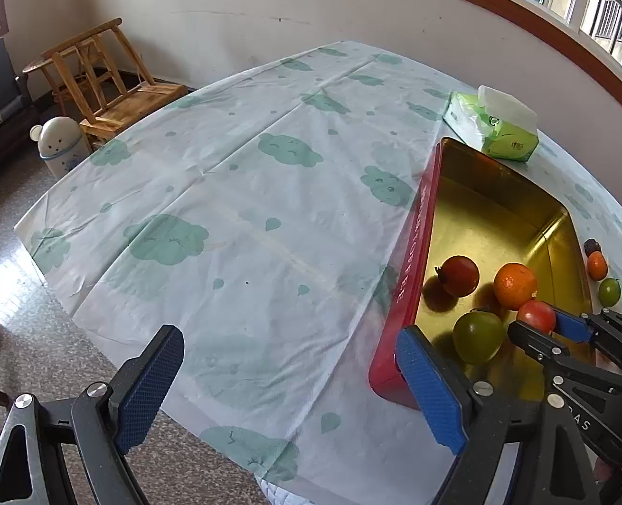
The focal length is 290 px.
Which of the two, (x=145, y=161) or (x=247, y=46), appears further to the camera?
(x=247, y=46)

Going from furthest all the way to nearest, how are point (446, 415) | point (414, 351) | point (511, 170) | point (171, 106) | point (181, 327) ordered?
point (171, 106) > point (511, 170) > point (181, 327) > point (414, 351) > point (446, 415)

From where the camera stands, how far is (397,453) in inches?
5.49

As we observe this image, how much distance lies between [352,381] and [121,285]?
0.168 m

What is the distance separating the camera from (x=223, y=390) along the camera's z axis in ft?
0.492

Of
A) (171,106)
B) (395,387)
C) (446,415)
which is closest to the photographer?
(446,415)

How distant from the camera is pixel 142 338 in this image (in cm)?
15.9

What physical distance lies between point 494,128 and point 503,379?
30.8 centimetres

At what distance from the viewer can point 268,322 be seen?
0.178 m

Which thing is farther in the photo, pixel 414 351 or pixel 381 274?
pixel 381 274

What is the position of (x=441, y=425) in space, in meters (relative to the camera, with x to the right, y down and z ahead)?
(0.040, 0.051, 0.069)

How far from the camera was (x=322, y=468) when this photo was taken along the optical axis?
132 millimetres

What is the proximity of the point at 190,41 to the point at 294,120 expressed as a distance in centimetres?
131.7

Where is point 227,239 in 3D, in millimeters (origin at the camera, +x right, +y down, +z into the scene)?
(-61, -9, 208)

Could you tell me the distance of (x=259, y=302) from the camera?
184mm

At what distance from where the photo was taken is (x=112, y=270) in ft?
0.588

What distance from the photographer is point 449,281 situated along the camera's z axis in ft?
0.626

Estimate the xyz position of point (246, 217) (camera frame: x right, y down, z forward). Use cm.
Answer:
(-5.0, -2.7, 22.2)

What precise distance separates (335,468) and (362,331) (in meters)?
0.089

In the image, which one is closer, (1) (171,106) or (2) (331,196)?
(2) (331,196)

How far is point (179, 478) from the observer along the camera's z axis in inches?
20.50

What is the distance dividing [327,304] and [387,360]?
60mm

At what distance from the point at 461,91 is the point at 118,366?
2.237 feet
